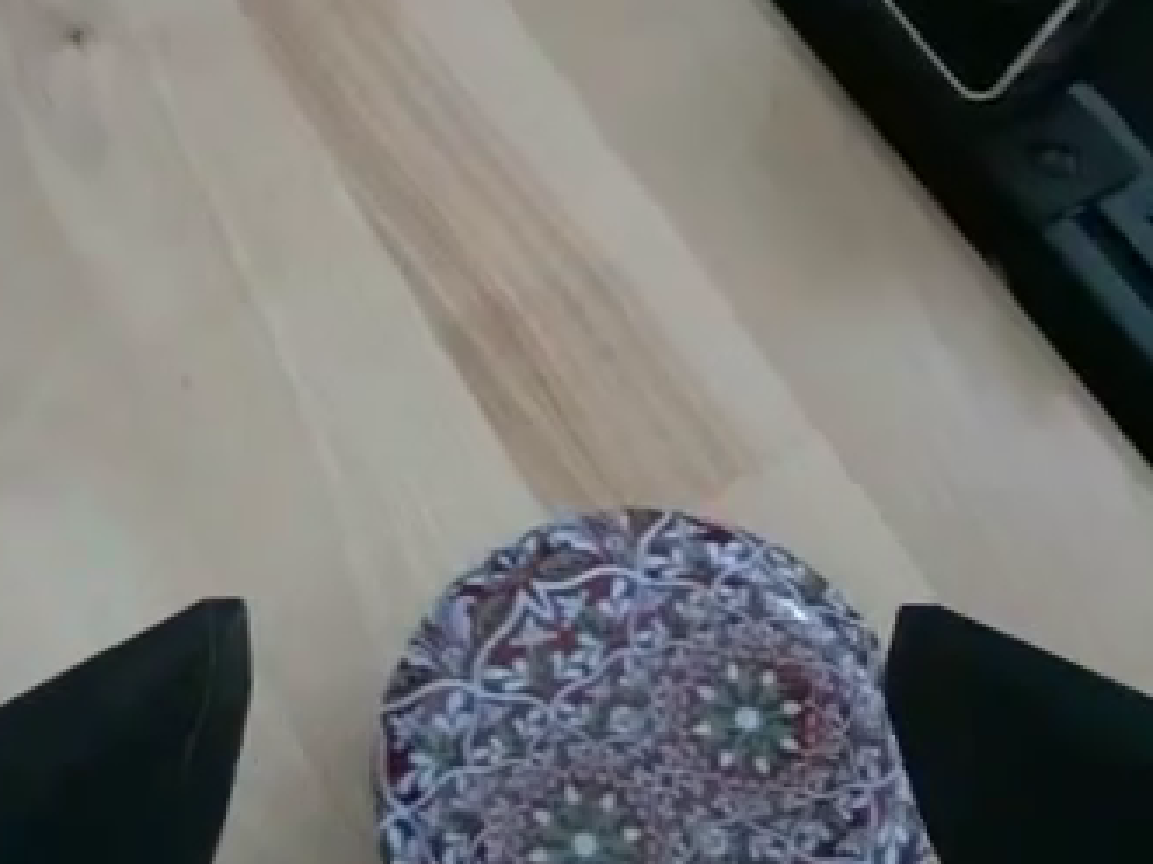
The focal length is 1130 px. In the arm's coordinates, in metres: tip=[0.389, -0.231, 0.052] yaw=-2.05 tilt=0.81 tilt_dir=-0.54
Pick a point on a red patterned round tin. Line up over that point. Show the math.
Red patterned round tin: pixel (653, 740)
Where the gripper would land: (542, 694)
Offset right in the picture ~ 0.012 m
Offset up in the picture ~ -0.005 m
Picture right, in the arm's axes = (cos(yaw), sin(yaw)) = (cos(-2.05), sin(-2.05)) = (-0.461, -0.887)
Picture up, in the arm's axes = (-sin(yaw), cos(yaw)) = (0.887, -0.461)
Move = offset right * picture right + offset up * picture up = 0.012 * (-0.461, -0.887) + (-0.005) * (0.887, -0.461) = (-0.010, -0.008) m
New position = tip + move = (0.389, -0.231) + (-0.010, -0.008) = (0.379, -0.239) m
Length of the move = sqrt((-0.010)**2 + (-0.008)**2) = 0.013 m
Lined up before moving (within 0.02 m)? 0.013 < 0.02, so yes
